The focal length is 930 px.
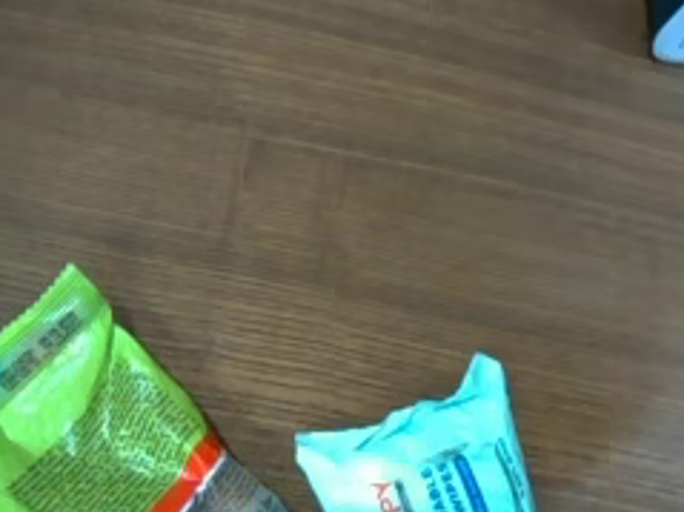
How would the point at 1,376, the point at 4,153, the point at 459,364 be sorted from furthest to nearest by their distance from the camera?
the point at 459,364, the point at 4,153, the point at 1,376

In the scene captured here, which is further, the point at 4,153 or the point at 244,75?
the point at 244,75

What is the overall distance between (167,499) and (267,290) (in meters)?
0.087

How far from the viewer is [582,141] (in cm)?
38.6

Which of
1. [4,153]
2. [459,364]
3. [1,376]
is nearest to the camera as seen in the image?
[1,376]

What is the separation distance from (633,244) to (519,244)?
50 millimetres

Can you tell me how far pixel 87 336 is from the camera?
28.7 centimetres

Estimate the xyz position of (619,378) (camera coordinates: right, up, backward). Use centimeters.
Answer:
(10.5, -4.8, -36.6)

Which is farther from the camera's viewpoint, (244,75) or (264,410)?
(244,75)

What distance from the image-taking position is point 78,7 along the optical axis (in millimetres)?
336

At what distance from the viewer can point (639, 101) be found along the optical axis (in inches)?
15.72

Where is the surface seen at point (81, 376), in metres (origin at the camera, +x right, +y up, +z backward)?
(-0.083, -0.038, -0.286)

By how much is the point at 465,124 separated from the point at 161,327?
143 millimetres

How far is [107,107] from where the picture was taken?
1.084 feet

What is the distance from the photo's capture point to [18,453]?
27.3 centimetres

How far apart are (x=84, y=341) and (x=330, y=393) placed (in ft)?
0.298

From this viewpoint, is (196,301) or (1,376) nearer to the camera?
(1,376)

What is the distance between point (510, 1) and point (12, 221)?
0.215 meters

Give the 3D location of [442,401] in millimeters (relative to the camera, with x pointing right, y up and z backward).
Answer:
(33, -51, -320)

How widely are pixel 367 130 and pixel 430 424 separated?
0.115m

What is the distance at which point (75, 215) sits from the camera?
1.041 ft

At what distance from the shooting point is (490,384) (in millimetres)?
328

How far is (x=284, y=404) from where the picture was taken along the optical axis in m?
0.323
